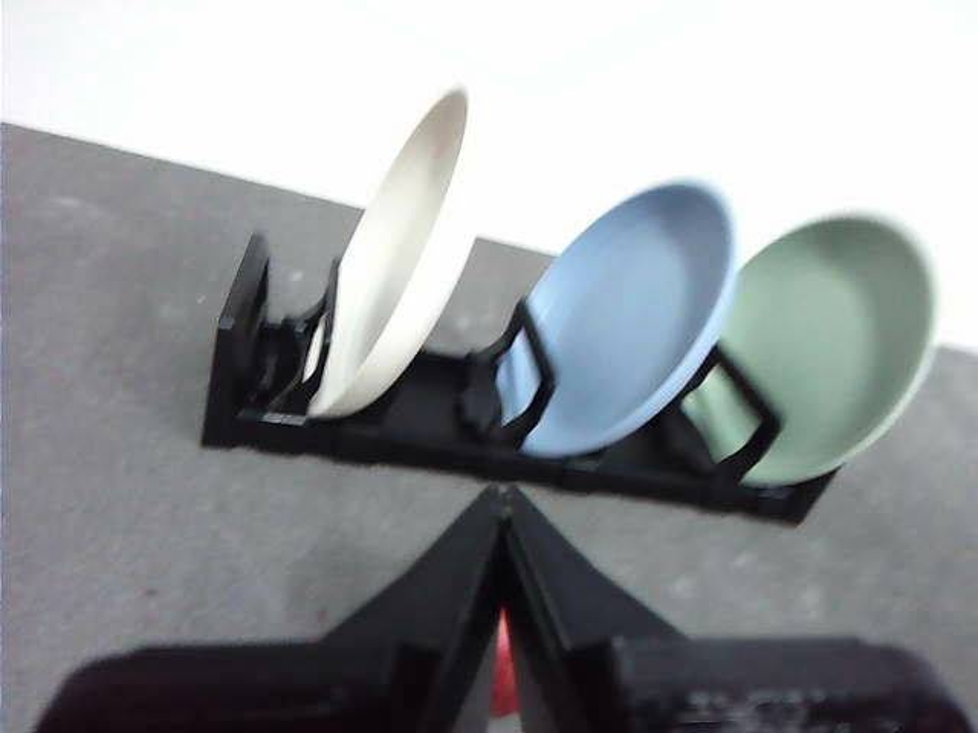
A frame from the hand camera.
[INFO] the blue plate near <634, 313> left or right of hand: right
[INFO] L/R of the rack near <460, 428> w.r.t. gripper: left
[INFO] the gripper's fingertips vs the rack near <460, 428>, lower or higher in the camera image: lower
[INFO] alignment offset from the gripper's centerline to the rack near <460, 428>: 2.7 cm left, 12.5 cm down
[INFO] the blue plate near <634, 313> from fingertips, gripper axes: 8.7 cm right, 5.5 cm down, 33.2 cm forward
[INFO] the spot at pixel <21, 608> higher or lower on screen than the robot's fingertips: lower
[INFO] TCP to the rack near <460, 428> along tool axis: 30.6 cm
